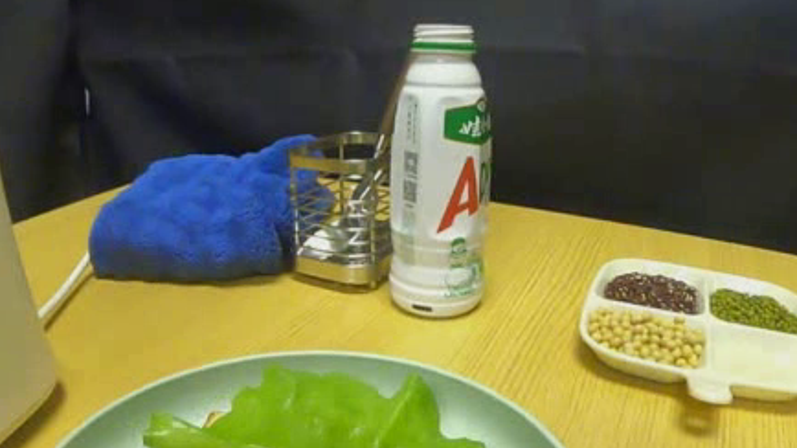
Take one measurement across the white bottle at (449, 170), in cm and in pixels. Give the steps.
True span ≈ 6.2 cm
Opposite edges: (388, 170), (487, 170)
Apparent span = 487 − 388 = 99 px
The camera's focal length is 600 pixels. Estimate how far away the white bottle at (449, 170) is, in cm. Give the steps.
Depth = focal length × true span / apparent span = 600 × 6.2 / 99 = 37.6 cm
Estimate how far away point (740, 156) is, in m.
0.562
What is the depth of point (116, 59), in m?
0.894
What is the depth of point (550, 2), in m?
0.585
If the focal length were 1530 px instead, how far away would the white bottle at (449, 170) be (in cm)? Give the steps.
Depth = focal length × true span / apparent span = 1530 × 6.2 / 99 = 95.8 cm
